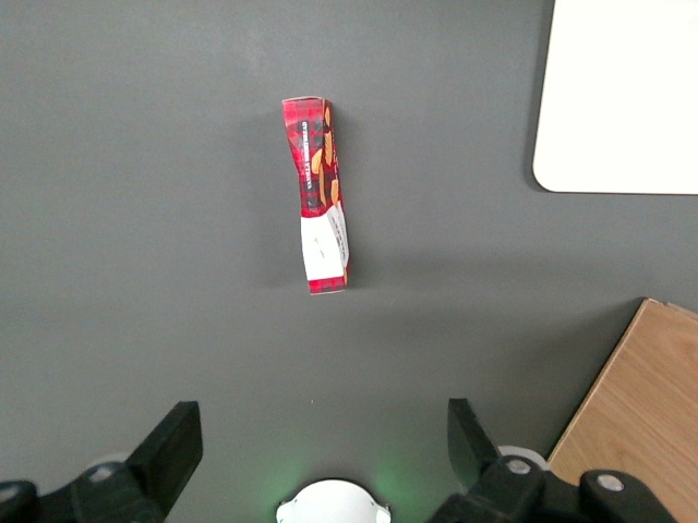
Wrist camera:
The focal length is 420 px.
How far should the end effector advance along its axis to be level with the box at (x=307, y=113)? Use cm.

About 30 cm along the axis.

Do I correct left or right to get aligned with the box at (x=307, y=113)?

I'm going with left.

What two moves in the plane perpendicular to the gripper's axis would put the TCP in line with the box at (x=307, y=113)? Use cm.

Move 3 cm left and 16 cm up.

